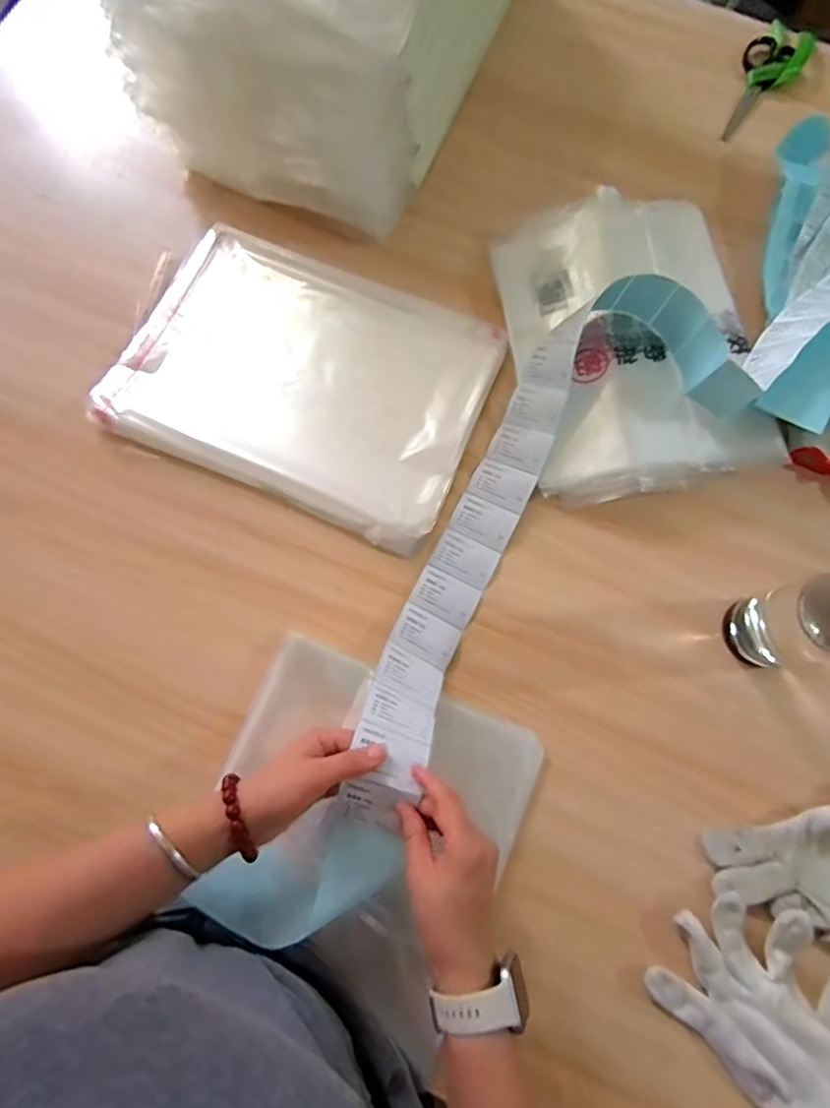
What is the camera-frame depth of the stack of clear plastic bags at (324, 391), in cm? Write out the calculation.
Edges: (144, 319), (462, 457)
Physical size parallel to the image plane ≈ 35.1 cm
Size in the image = √((462 - 144)² + (457 - 319)²) = 347 px
Focal length ≈ 570 px
Depth = focal length × physical size / size in the image = 570 × 35.1 / 347 = 57.7 cm
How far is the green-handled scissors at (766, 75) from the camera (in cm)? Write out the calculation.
Edges: (722, 134), (816, 47)
Physical size parallel to the image plane ≈ 15.3 cm
Size in the image = √((816 - 722)² + (134 - 47)²) = 128 px
Depth = focal length × physical size / size in the image = 570 × 15.3 / 128 = 68.1 cm
